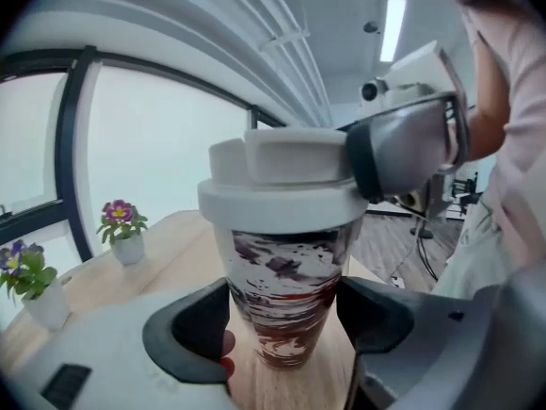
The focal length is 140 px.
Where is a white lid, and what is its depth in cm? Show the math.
Pixel: (283, 180)
Opposite edges: (282, 128), (282, 233)
Size in pixels = 233 − 128 = 105 px
Physical size ≈ 3.9 cm
Depth = focal length × physical size / size in pixels = 140 × 3.9 / 105 = 5.2 cm
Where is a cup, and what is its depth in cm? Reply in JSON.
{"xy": [283, 279], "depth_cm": 6.5}
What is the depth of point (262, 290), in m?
0.070
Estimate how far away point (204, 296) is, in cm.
7.2
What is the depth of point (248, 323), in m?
0.093
